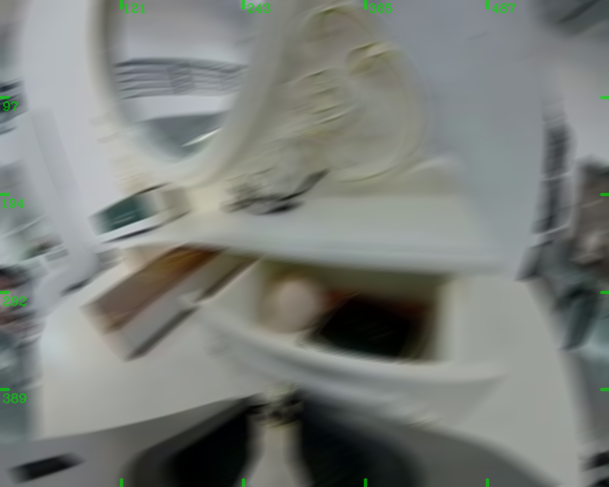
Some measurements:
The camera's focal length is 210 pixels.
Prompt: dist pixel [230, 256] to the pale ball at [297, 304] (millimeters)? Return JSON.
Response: {"value_mm": 177}

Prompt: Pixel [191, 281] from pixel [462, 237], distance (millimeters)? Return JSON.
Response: {"value_mm": 296}

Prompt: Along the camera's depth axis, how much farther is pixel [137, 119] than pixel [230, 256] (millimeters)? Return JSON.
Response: {"value_mm": 83}

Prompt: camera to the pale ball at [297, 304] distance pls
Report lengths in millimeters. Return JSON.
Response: {"value_mm": 183}

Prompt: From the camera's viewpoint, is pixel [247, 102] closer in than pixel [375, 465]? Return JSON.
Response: {"value": false}

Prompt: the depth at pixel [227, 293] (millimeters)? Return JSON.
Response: {"value_mm": 168}

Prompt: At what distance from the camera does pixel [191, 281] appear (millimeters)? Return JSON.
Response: {"value_mm": 262}

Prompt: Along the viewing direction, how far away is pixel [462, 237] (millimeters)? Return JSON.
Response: {"value_mm": 115}

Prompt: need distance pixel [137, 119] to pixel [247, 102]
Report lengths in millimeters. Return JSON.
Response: {"value_mm": 368}

